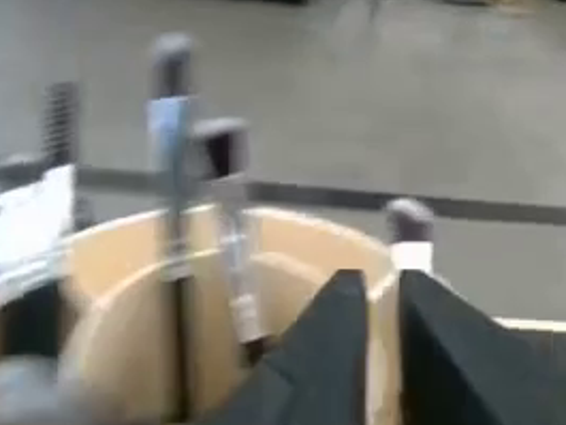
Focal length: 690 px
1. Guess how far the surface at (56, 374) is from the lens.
175 mm
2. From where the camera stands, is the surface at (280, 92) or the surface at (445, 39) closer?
the surface at (280, 92)
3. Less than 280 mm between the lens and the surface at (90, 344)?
yep
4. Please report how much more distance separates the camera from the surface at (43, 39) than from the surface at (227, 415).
2085 mm
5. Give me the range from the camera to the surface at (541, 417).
62 mm
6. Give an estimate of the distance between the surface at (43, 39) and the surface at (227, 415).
2273 mm
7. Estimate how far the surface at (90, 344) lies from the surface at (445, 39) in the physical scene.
2368 mm
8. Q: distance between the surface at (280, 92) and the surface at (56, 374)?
1906 mm
